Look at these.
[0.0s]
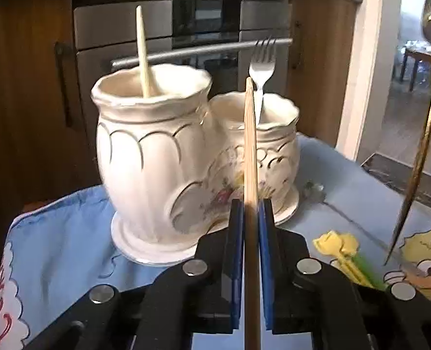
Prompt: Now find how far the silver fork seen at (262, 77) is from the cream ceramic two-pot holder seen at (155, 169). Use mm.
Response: 147

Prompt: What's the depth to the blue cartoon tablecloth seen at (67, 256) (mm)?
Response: 244

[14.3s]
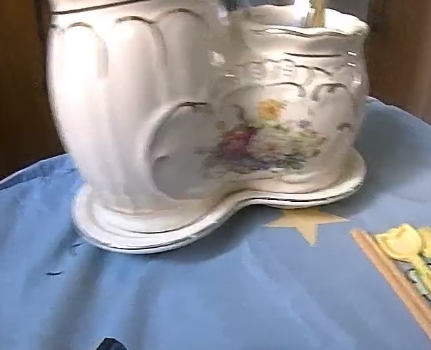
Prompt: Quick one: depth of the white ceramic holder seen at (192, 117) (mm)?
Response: 168

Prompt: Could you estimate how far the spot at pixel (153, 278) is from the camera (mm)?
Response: 201

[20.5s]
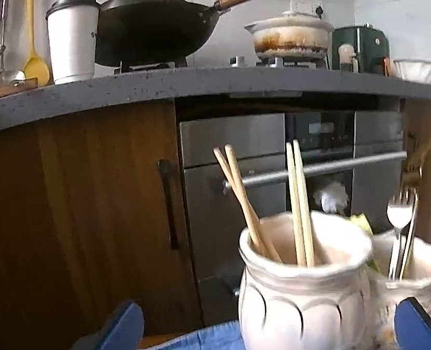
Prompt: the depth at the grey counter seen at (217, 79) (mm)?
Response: 482

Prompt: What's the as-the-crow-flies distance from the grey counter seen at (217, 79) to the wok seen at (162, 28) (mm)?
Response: 244

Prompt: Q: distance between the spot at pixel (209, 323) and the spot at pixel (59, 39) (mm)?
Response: 581

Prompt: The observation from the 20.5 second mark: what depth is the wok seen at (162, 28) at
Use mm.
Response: 618

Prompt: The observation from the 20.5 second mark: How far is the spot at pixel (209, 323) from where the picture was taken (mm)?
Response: 597

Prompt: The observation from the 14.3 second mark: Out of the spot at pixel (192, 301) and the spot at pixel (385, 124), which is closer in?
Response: spot at pixel (192, 301)

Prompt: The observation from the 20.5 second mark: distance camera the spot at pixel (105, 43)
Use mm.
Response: 619

